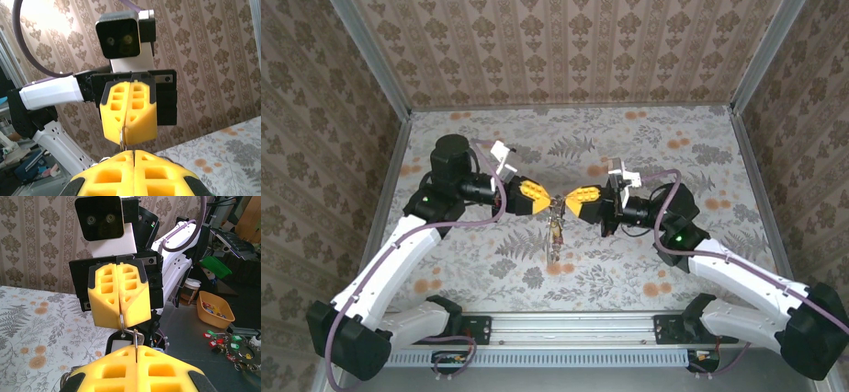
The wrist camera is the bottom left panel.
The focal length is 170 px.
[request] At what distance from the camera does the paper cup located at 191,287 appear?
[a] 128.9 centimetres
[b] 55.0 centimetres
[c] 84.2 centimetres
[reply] [c] 84.2 centimetres
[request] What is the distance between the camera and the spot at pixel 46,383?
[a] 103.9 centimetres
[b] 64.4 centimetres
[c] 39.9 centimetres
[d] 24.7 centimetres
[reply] [c] 39.9 centimetres
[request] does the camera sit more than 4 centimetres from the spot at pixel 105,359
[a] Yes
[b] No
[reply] [a] Yes
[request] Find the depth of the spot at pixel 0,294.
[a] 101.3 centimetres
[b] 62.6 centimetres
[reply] [b] 62.6 centimetres
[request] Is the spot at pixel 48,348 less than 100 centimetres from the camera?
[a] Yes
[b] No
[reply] [a] Yes
